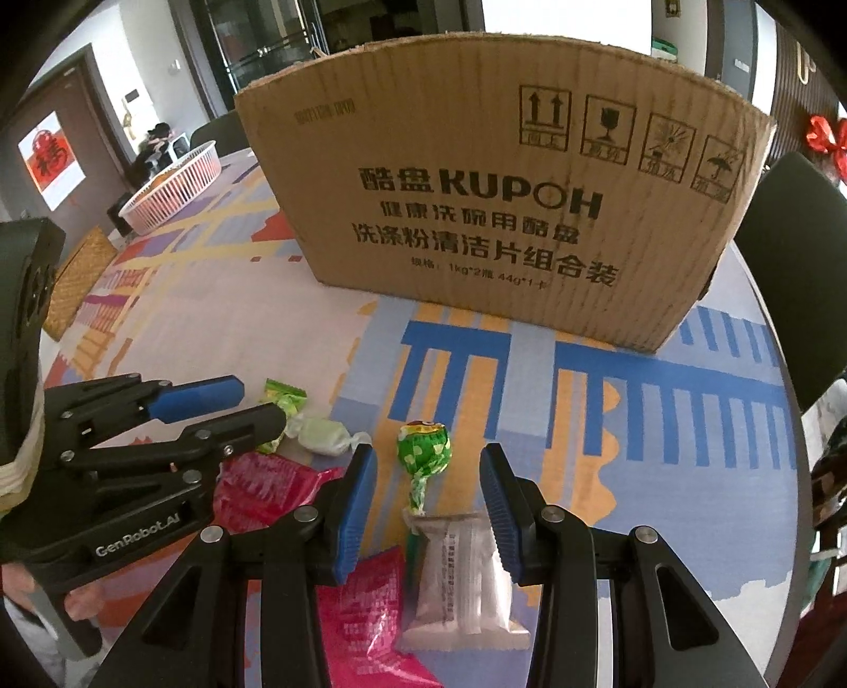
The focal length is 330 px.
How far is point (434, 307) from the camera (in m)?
0.195
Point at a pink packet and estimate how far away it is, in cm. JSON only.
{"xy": [366, 625], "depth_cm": 8.9}
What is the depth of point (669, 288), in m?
0.112
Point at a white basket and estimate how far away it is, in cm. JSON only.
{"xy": [175, 186], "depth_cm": 37.8}
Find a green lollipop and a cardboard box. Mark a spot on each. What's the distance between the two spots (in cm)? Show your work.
Green lollipop: at (425, 447), depth ≈ 12.8 cm
Cardboard box: at (503, 212), depth ≈ 11.9 cm
Gap across the image ≈ 10.0 cm
Depth gap = 12.8 - 11.9 = 0.9 cm
Distance = √(gap across the image² + depth gap²) = √(10.0² + 0.9²) = 10.0 cm
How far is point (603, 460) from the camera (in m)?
0.133
